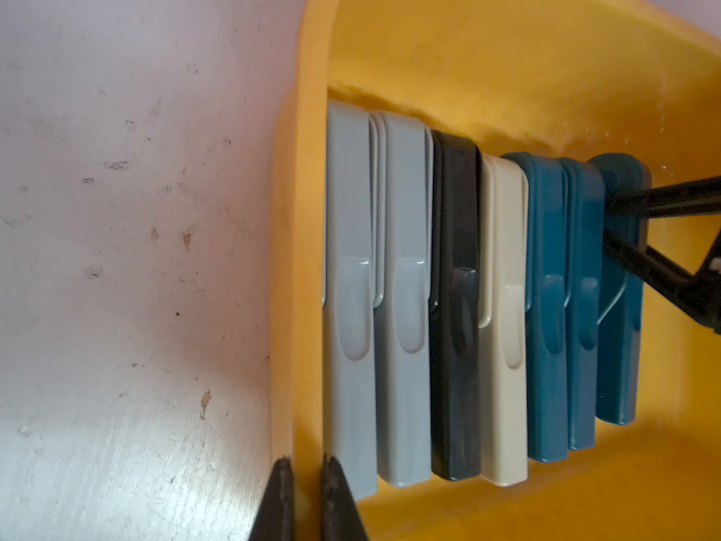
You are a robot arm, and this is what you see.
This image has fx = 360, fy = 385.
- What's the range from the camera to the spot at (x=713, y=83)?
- Approx. 20.4 cm
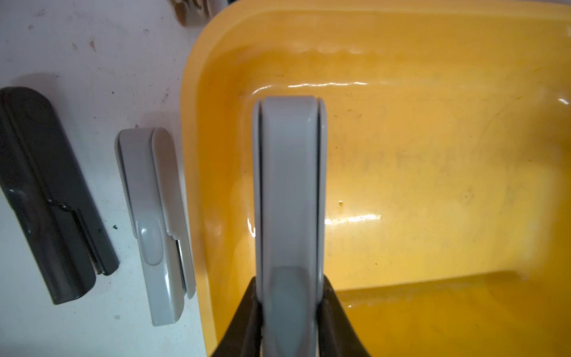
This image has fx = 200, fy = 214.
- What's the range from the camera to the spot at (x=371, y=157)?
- Approx. 18.4 cm
